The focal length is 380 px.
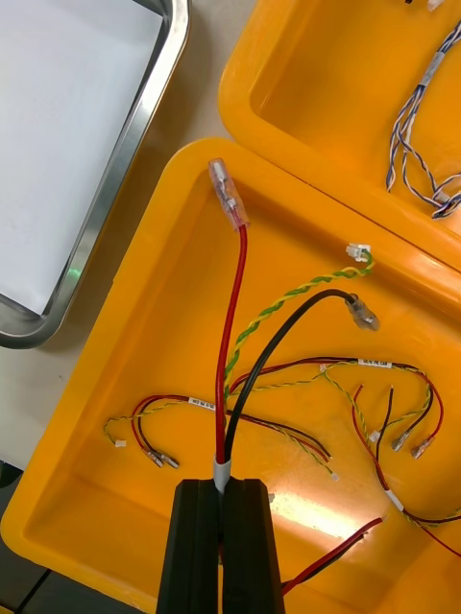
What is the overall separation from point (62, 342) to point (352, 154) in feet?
0.810

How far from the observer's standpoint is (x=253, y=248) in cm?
26.2

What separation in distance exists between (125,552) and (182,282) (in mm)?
209

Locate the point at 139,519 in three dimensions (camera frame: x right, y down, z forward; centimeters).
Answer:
(-6.9, 17.9, 31.5)

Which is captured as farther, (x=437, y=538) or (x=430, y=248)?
(x=437, y=538)

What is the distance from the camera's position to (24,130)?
24.9 cm

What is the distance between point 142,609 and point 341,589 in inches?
7.27

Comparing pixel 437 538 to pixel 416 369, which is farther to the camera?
pixel 437 538

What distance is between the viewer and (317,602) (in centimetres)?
33.2

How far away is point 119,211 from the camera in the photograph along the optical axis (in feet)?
0.865

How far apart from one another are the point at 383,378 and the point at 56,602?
1.353 ft

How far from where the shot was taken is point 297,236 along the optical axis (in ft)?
0.847

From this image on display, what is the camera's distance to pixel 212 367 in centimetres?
28.7

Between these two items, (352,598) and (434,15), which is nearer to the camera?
(434,15)

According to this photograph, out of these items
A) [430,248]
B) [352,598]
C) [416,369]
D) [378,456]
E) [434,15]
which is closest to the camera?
[430,248]

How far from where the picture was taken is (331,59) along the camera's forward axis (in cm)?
23.0

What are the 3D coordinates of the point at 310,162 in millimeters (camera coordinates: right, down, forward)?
(43, -71, 186)

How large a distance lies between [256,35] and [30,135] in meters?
0.164

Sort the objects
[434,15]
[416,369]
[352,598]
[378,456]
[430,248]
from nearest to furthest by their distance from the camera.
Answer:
[430,248] → [434,15] → [416,369] → [378,456] → [352,598]

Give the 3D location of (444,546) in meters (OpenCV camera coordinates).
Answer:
(0.181, 0.195, 0.305)

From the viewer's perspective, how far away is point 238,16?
22.9 centimetres

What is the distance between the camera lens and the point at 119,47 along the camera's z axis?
0.762 feet

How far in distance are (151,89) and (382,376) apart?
0.808 ft
